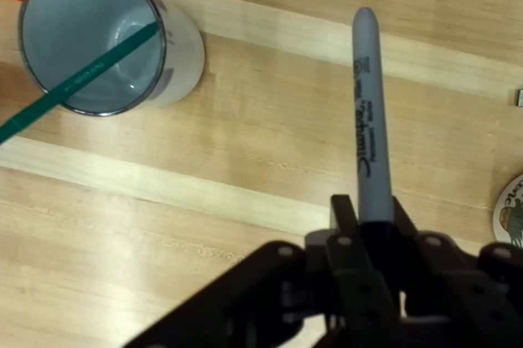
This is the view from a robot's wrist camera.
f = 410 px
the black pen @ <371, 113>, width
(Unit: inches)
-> 0.5 in.
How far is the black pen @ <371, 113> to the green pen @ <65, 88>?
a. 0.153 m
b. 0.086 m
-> a
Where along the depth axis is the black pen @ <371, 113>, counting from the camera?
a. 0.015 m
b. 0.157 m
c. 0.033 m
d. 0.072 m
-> b
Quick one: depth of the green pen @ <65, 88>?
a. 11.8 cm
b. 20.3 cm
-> b
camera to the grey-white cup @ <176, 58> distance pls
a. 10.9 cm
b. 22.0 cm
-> b
